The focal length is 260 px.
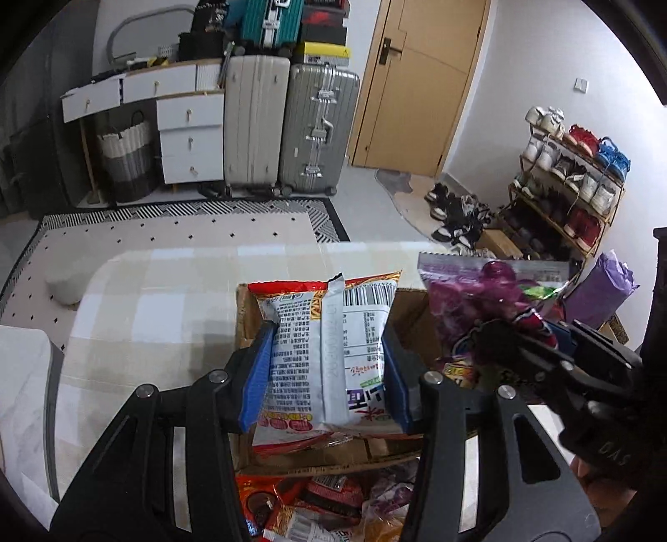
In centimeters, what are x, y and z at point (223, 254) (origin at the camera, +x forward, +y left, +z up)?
(47.1, 20.3, 1.5)

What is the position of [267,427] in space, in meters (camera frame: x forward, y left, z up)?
(0.096, 0.027, -0.075)

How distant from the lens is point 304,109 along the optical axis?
53.95 inches

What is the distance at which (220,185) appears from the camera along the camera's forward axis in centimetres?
167.1

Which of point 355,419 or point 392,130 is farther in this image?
point 392,130

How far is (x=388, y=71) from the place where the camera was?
1.865 m

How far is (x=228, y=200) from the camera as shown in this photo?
5.325 ft

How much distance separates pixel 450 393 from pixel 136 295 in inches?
18.67

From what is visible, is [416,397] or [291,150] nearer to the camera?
[416,397]

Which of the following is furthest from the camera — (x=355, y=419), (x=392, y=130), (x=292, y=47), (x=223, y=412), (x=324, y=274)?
(x=392, y=130)

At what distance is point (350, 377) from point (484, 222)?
231.9 cm

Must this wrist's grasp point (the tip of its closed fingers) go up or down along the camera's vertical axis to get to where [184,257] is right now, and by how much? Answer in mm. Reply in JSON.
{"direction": "up", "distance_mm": 43}

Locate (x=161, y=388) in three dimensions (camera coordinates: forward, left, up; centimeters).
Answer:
(26.4, 22.7, -17.3)

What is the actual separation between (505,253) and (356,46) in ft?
6.765

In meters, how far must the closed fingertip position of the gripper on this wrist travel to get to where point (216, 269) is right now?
0.371

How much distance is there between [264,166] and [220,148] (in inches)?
13.13

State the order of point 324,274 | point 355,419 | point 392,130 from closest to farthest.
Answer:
1. point 355,419
2. point 324,274
3. point 392,130

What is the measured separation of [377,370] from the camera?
0.312ft

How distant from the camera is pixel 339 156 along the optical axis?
5.416ft

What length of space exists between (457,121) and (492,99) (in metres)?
0.547

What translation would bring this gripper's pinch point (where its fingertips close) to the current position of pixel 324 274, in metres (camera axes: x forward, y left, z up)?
(0.303, 0.006, 0.014)

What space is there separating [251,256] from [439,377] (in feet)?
1.458

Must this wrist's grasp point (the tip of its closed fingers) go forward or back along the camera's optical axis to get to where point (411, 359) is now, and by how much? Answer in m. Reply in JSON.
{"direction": "back", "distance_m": 0.043}

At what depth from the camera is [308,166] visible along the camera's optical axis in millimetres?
1662

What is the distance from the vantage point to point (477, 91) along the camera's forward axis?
2.098m

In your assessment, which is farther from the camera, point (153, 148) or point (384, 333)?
point (153, 148)

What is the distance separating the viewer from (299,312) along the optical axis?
0.120 meters
